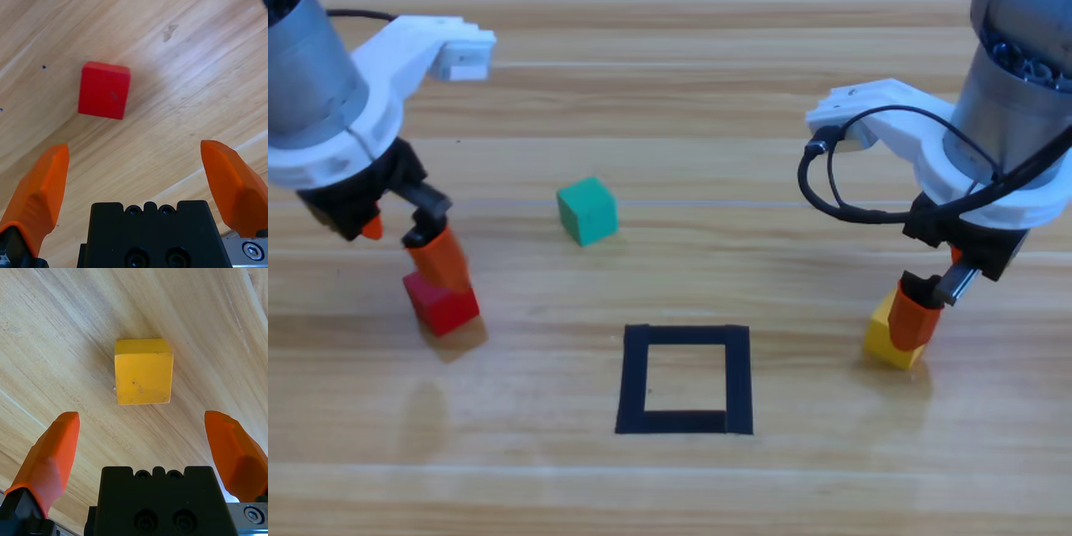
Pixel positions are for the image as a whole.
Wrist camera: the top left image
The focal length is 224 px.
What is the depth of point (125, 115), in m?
0.235
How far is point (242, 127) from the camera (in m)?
0.240
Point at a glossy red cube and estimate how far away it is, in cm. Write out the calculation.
Pixel: (105, 90)
Endpoints: (80, 86), (128, 94)
Span in pixels = √((128 − 80)² + (94 − 86)²) = 49 px
Actual span ≈ 3.9 cm
Distance from the camera = focal length × actual span ÷ span in pixels = 224 × 3.9 ÷ 49 = 17.8 cm
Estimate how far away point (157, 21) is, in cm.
19.8
